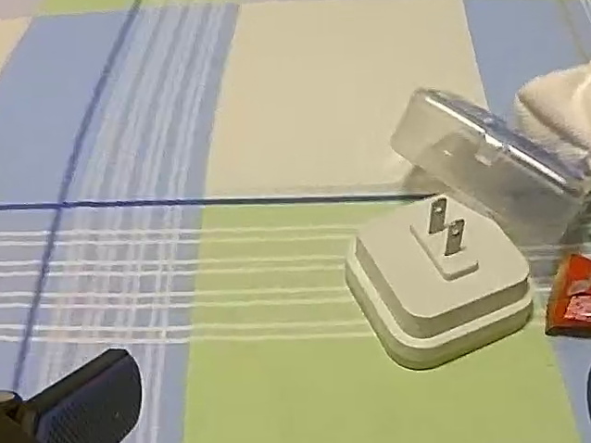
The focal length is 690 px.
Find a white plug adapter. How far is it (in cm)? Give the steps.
Location: (437, 292)
Opposite edges: (365, 315), (511, 242)
Apparent size = sqrt((511 - 365)**2 + (315 - 242)**2) = 163 px
Physical size ~ 6.6 cm
Depth = focal length * physical size / apparent size = 690 * 6.6 / 163 = 27.9 cm
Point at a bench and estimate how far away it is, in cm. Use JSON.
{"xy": [292, 46], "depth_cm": 40.7}
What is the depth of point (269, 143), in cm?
34.9
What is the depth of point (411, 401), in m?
0.254
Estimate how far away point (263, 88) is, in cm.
37.9
